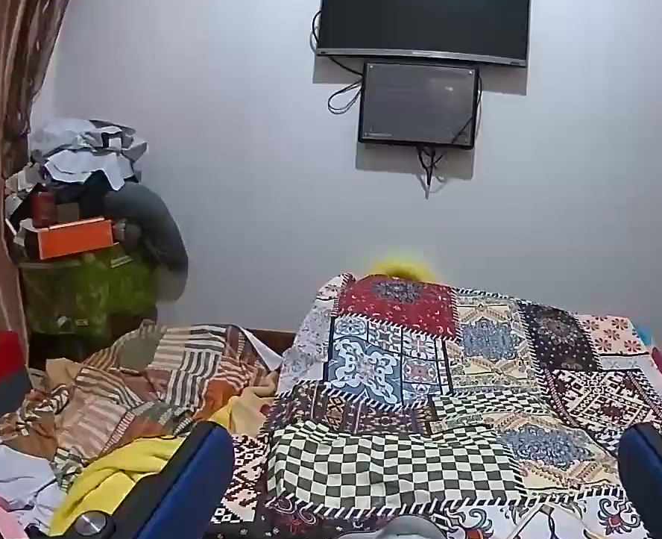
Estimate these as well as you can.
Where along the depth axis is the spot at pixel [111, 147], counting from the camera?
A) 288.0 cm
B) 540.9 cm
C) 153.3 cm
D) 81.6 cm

C

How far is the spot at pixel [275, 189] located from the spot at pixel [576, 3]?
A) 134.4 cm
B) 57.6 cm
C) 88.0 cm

A

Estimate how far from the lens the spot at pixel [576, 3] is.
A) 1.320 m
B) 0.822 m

A

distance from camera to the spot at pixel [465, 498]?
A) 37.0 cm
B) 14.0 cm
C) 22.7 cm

A

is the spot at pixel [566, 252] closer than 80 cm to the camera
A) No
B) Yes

A

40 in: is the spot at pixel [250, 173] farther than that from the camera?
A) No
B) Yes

B

